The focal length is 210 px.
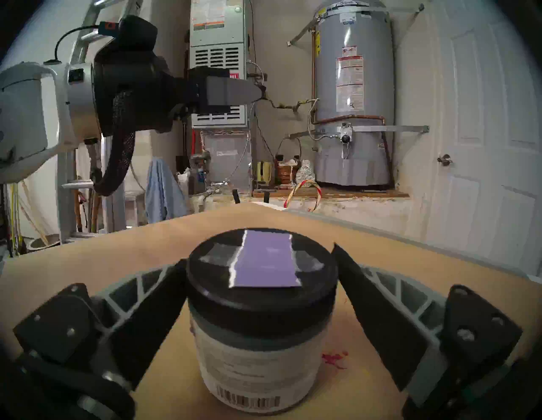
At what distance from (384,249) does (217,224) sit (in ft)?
0.854

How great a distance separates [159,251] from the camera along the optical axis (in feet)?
0.842

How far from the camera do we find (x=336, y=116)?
1.420m

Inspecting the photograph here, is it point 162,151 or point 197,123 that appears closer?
point 197,123

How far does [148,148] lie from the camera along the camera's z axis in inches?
50.31

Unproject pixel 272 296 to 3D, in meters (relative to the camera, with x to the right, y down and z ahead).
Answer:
(0.002, 0.034, 0.075)

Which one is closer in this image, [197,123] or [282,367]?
[282,367]

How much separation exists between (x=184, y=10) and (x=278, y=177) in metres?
1.698

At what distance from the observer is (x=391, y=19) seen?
1309 mm

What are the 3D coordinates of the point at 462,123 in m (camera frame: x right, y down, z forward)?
(1.058, -0.444, 0.913)

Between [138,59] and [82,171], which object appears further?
[82,171]

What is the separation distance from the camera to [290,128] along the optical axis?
75.94 inches

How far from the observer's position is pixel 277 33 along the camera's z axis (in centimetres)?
174.9

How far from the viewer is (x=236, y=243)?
0.336ft

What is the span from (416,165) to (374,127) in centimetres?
40.3

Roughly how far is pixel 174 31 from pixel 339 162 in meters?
1.649

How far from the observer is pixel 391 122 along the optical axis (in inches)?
57.04
